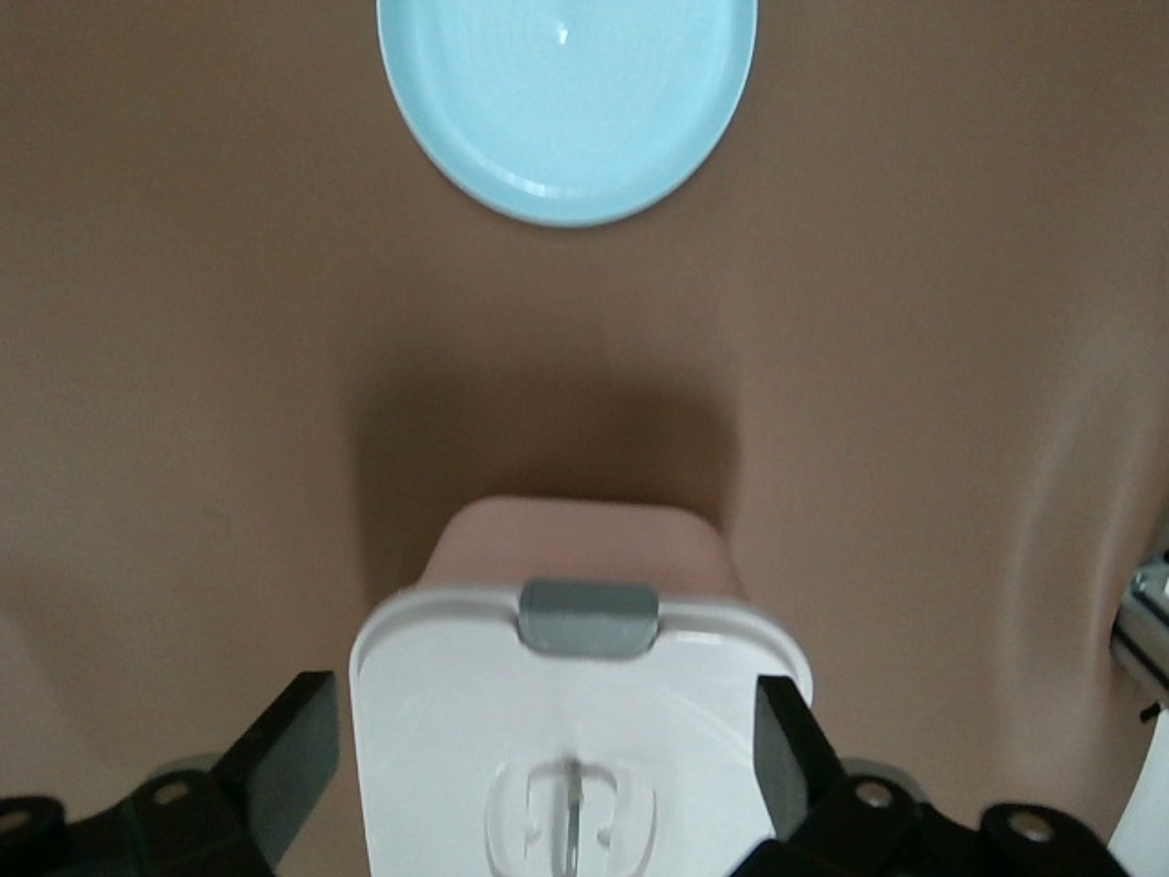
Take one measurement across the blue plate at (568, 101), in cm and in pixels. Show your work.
Actual span: about 17.1 cm
Opposite edges: (402, 114), (733, 114)
Span in the image = 733 - 402 = 331 px
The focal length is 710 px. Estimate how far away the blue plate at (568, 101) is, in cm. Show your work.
Depth = focal length * actual span / span in the image = 710 * 17.1 / 331 = 36.7 cm
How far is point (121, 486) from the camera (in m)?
0.485
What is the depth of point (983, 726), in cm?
56.2
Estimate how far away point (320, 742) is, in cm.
14.3
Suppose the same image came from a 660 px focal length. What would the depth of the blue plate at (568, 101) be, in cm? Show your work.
Depth = focal length * actual span / span in the image = 660 * 17.1 / 331 = 34.1 cm
